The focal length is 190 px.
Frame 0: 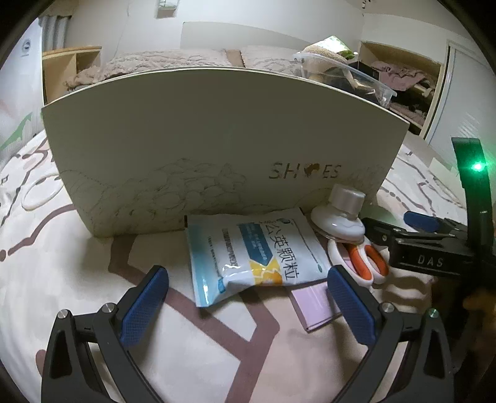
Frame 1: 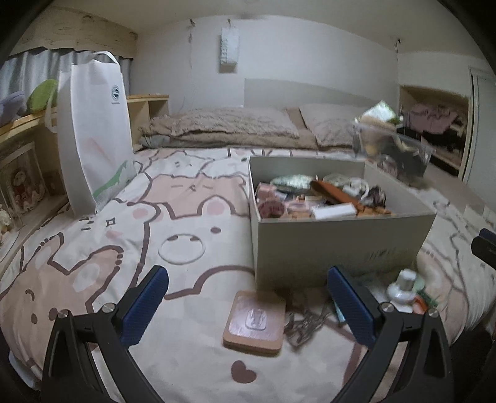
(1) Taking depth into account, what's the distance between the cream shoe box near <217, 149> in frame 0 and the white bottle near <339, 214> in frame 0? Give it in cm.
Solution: 10.1
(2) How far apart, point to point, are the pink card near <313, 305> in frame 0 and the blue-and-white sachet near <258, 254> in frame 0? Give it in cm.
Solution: 4.9
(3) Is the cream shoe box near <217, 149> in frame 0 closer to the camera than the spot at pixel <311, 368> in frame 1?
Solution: yes
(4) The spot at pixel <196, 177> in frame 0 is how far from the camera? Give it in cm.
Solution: 11.6
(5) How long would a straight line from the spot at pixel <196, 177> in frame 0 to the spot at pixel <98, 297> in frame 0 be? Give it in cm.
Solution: 10.6
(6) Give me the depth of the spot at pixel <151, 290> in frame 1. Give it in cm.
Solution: 8.6
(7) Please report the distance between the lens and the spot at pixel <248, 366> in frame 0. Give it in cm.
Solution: 7.6
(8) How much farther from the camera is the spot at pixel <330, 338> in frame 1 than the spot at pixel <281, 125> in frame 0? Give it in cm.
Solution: 6.3
